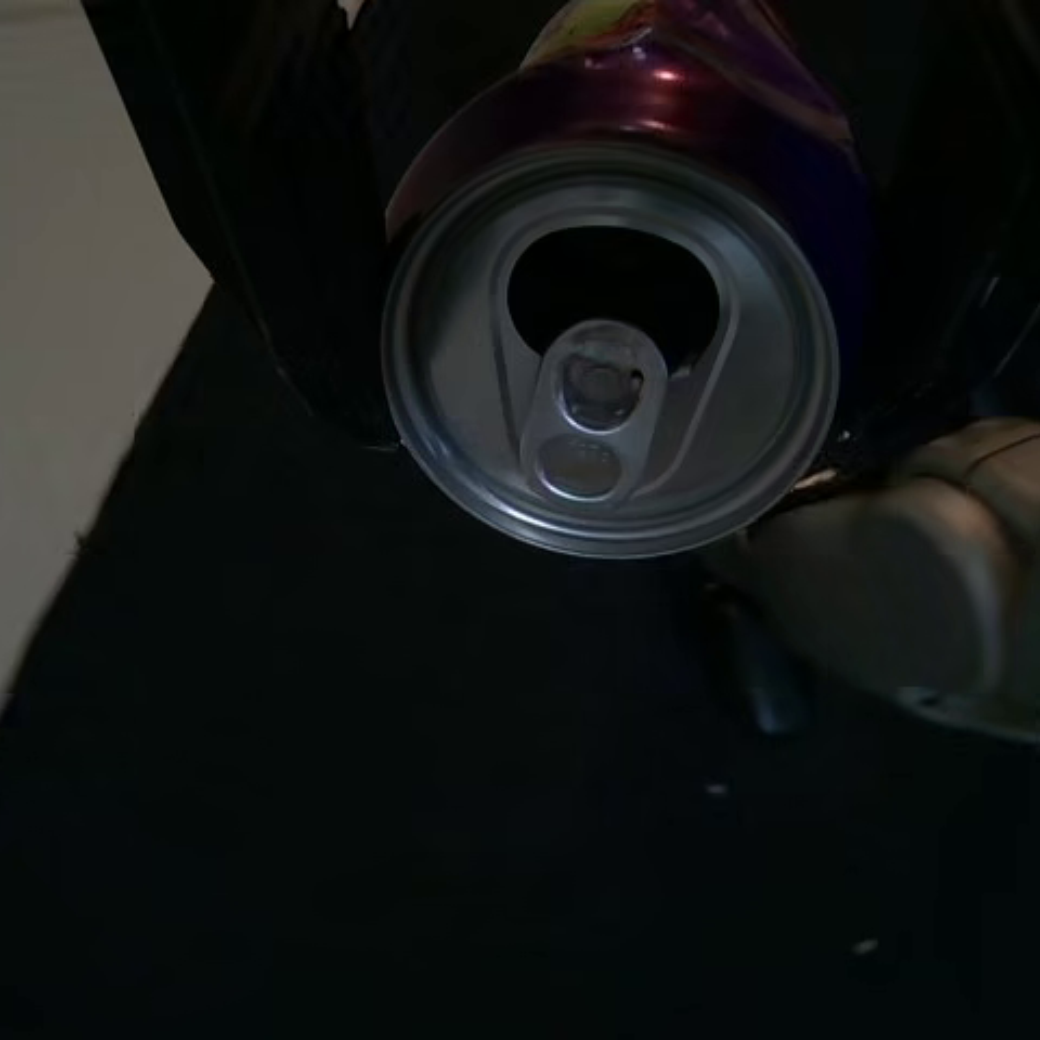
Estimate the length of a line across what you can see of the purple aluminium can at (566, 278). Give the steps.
Real size ≈ 4.5 cm
Edges: (395, 278), (865, 278)
Size in pixels = 865 - 395 = 470 px
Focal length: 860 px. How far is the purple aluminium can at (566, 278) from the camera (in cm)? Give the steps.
Distance from the camera = focal length · real size / size in pixels = 860 · 4.5 / 470 = 8.2 cm
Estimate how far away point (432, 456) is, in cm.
9.6
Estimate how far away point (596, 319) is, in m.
0.083
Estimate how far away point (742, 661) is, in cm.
60.1
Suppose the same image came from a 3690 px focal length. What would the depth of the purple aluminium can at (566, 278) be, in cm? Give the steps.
Distance from the camera = focal length · real size / size in pixels = 3690 · 4.5 / 470 = 35.3 cm
